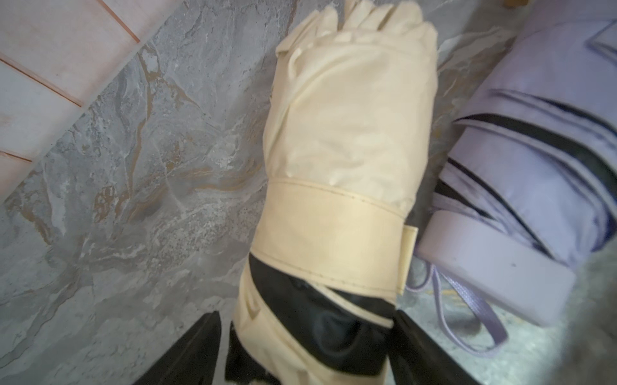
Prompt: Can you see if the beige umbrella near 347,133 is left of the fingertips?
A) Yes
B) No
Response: B

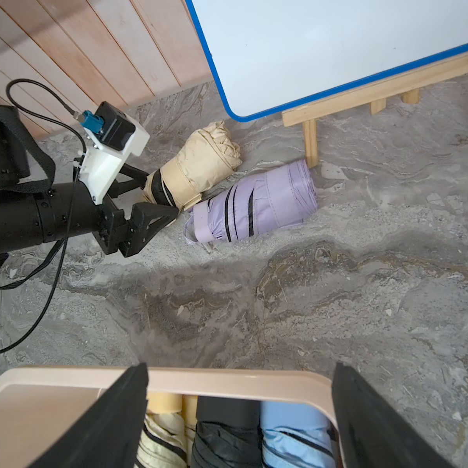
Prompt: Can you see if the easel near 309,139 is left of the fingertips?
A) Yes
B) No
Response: B

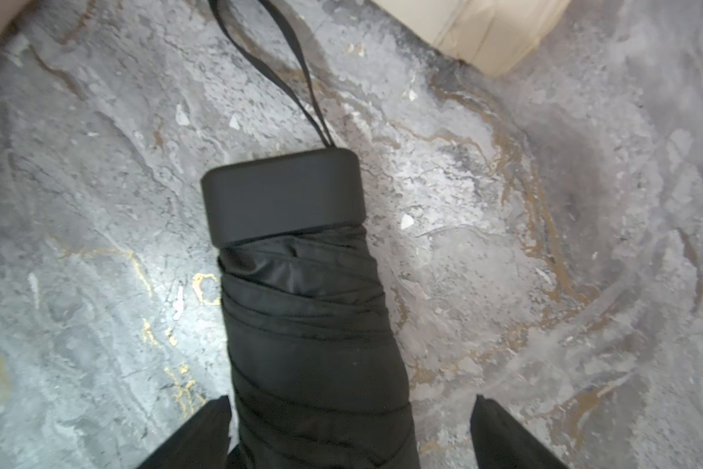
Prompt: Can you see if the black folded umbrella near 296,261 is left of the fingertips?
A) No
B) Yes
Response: B

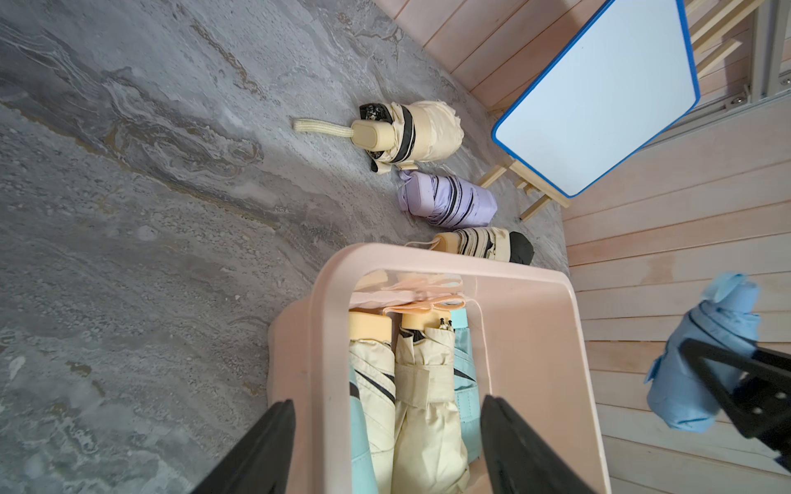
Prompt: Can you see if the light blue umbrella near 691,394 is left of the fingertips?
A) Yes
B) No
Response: B

